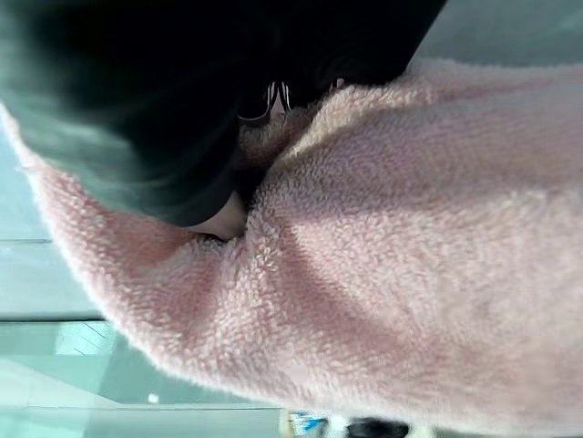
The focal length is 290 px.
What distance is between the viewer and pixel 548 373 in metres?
0.10

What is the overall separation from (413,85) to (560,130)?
0.05 m

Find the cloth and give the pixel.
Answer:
(410, 237)

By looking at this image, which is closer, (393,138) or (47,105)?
(47,105)

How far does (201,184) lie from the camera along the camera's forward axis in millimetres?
70

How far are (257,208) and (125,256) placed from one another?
38 mm

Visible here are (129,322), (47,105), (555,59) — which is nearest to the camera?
(47,105)

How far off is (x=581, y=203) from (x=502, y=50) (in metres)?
0.10

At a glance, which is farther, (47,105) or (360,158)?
(360,158)

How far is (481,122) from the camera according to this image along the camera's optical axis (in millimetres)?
92

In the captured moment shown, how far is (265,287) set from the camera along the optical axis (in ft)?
0.25

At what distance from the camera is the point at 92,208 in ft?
0.26

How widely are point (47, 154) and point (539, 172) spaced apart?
0.14 metres

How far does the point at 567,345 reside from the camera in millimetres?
101

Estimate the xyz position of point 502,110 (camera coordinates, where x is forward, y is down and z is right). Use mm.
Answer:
(92, -39, 72)

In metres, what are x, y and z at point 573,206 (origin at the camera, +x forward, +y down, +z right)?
(0.090, -0.008, 0.093)

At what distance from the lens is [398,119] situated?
0.08 meters

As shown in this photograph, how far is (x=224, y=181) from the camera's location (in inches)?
3.02
